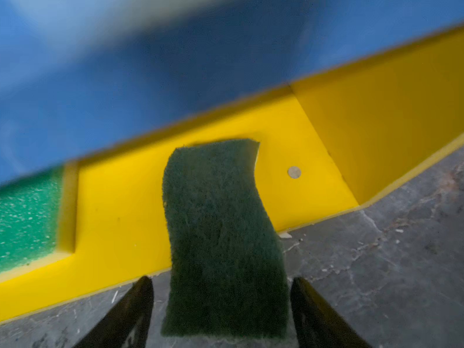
If rows were numbered upward starting from the bottom edge, which of the bright green sponge at (23,237) or the dark-green sponge at (229,292) would be in a higher-numbered row?
=> the bright green sponge
Which way should the gripper move sideways to bump into the bright green sponge at (23,237), left or right, from the camera's view?
=> left
If the gripper closed right now aiming at the bright green sponge at (23,237), on which side of the bright green sponge at (23,237), from the camera's view, would the gripper close, left or right?
=> right
